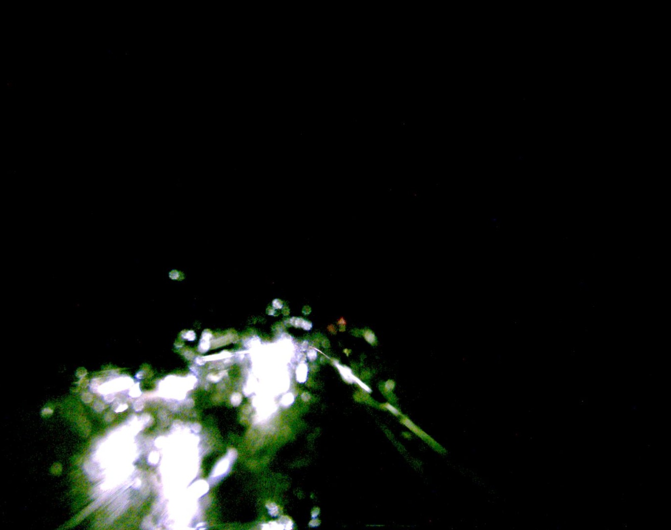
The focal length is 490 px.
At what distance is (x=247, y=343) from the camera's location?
50534 millimetres

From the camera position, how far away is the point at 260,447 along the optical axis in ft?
21.6

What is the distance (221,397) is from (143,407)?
2229 millimetres

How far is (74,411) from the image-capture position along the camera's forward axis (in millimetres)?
10479

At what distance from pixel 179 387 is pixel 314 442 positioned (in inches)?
190

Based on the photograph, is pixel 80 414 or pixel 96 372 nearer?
pixel 80 414

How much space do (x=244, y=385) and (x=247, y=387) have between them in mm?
503

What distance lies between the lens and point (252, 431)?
7.64 metres

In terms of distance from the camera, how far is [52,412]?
1008 centimetres

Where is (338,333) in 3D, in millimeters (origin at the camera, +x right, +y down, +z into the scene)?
(299, 6170, 44430)

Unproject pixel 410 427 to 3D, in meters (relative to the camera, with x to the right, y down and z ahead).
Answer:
(1.25, 2.63, 7.84)

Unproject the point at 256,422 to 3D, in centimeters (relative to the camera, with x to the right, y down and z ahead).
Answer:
(-143, 281, 848)

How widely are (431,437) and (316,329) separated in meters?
37.9

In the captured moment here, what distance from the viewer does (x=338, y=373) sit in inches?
819

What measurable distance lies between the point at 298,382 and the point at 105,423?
8.72 metres

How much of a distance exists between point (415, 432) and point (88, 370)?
992 centimetres

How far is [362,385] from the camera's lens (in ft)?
49.6

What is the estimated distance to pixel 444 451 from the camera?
605cm

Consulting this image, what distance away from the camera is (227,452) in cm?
630
